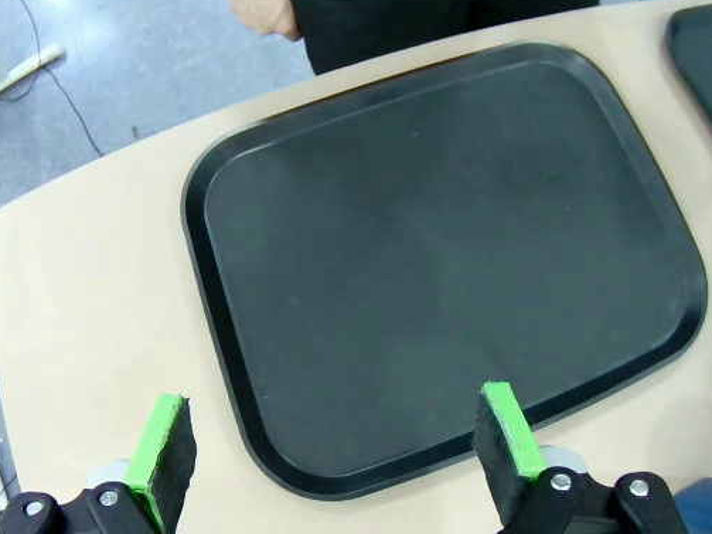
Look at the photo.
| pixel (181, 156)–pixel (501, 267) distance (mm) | 248 |
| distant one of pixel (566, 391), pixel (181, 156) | pixel (181, 156) |
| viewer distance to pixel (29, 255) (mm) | 357 |
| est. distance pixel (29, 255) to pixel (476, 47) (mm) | 402 |
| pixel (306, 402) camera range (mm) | 318 |
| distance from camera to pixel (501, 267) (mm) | 335 |
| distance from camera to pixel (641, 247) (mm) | 334 |
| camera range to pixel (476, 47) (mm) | 384 |
